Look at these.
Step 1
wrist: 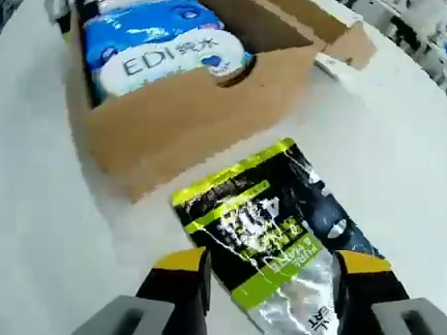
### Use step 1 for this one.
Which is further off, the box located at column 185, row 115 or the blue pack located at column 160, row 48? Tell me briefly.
The blue pack.

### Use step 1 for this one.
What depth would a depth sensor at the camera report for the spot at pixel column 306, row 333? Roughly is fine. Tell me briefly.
Roughly 108mm.

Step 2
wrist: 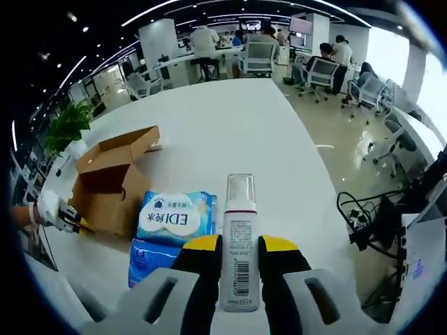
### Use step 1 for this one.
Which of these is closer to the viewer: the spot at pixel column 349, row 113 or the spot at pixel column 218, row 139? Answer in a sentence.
The nearer one is the spot at pixel column 218, row 139.

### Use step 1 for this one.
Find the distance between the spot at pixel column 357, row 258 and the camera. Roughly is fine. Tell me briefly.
84mm from the camera.

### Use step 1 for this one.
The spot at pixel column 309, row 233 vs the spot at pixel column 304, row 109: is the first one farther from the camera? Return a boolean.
false

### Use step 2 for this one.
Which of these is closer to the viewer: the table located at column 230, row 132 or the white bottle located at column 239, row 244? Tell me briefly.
Closer: the white bottle

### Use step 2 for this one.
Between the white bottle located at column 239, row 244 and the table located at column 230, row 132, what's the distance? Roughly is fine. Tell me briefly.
Roughly 375mm in a straight line.

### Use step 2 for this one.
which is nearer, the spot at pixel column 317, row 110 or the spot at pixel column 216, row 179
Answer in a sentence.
That would be the spot at pixel column 216, row 179.

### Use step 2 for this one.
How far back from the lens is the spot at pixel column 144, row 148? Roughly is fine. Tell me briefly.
304mm from the camera.

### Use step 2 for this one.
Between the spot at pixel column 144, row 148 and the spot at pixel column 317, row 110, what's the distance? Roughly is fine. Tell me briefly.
About 2539mm apart.

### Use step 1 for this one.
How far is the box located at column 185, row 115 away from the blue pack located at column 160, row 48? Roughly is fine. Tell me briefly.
Straight line: 77mm.

